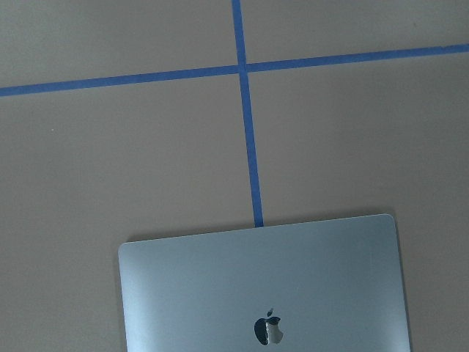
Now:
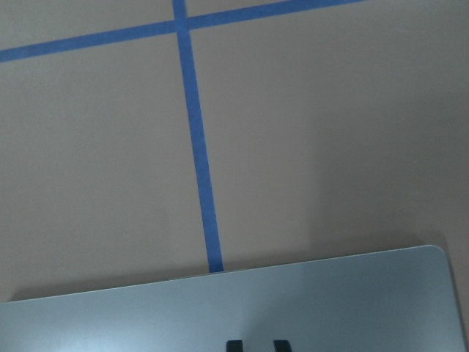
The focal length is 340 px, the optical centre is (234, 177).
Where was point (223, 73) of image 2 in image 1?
[267, 103]
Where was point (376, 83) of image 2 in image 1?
[361, 115]
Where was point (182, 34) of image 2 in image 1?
[242, 75]
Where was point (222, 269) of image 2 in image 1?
[262, 225]
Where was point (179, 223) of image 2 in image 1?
[237, 196]
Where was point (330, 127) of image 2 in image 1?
[332, 141]
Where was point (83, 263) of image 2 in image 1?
[175, 219]
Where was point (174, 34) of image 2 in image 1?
[237, 74]
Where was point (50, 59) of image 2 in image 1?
[153, 84]
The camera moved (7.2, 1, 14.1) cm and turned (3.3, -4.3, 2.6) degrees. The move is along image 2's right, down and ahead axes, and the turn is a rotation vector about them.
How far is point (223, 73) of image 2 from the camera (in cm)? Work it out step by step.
Same point in image 1: (267, 103)
Lens distortion: small
Without the rotation = (267, 103) rotated by (-3.3, 4.3, -2.6) degrees = (290, 121)
Disparity in x = 290 - 223 = 67 px
Pixels from centre = 290 - 234 = 56 px
Depth = (focal length · move right - pixels from centre · move ahead) / disparity = (340 · 7.2 - 56 · 14.1) / 67 = (2448 - 789.6) / 67 = 1658.4 / 67 = 24.8 cm
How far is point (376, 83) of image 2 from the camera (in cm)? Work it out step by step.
Same point in image 1: (361, 115)
Lens distortion: small
Without the rotation = (361, 115) rotated by (-3.3, 4.3, -2.6) degrees = (387, 127)
Disparity in y = 127 - 83 = 44 px
Pixels from centre = 127 - 177 = -50 px
Depth = (focal length · move down - pixels from centre · move ahead) / disparity = (340 · 1 - (-50) · 14.1) / 44 = (340 - (-705)) / 44 = 1045 / 44 = 23.8 cm
